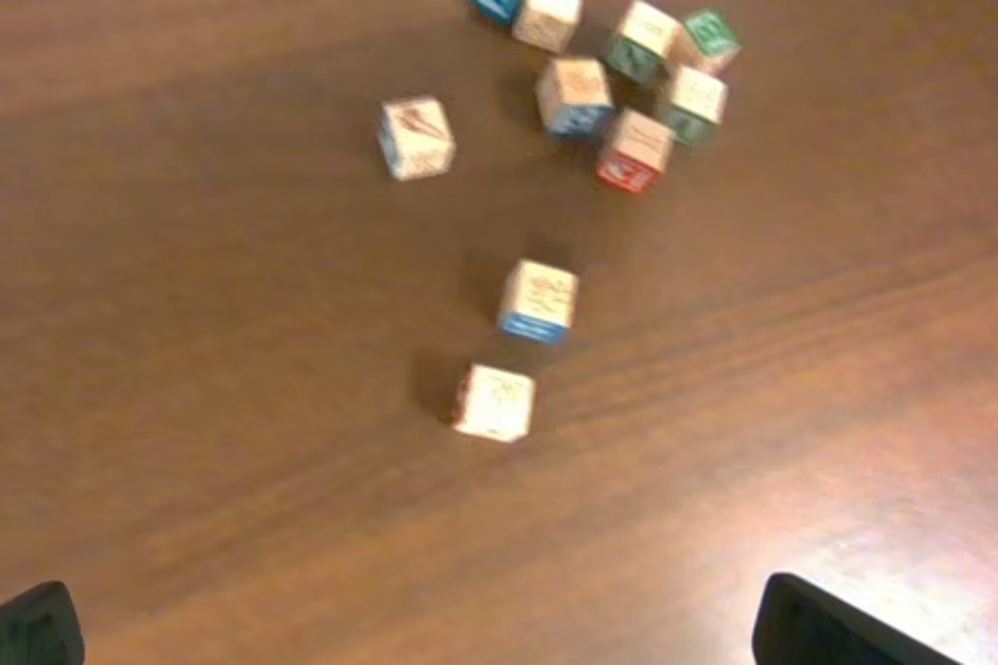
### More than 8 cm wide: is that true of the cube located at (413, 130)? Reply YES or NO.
NO

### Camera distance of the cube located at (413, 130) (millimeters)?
About 377 mm.

